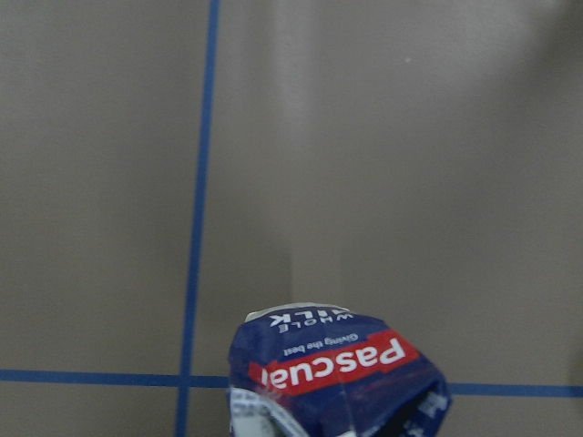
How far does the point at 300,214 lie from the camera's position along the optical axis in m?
0.375

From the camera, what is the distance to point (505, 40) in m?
0.391

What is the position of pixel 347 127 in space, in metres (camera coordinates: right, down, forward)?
(0.050, -0.084, 0.382)

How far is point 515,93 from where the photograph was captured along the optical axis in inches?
15.22

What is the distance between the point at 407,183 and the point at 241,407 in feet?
0.832

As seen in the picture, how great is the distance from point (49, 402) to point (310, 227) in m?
0.268

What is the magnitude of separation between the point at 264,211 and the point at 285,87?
0.377 ft

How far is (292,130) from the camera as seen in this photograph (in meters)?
0.382

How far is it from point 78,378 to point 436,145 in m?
0.372

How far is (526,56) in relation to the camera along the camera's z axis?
0.390m

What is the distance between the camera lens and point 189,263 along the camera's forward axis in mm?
371

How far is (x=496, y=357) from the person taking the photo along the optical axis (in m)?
0.365

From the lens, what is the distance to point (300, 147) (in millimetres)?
380

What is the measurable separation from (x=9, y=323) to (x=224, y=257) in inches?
7.65

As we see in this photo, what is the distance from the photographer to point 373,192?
37.7cm

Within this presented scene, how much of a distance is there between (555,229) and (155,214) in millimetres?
355

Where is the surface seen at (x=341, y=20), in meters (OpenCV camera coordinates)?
(0.045, -0.186, 0.392)

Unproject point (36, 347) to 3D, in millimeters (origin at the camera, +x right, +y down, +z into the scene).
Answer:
(-220, 109, 364)
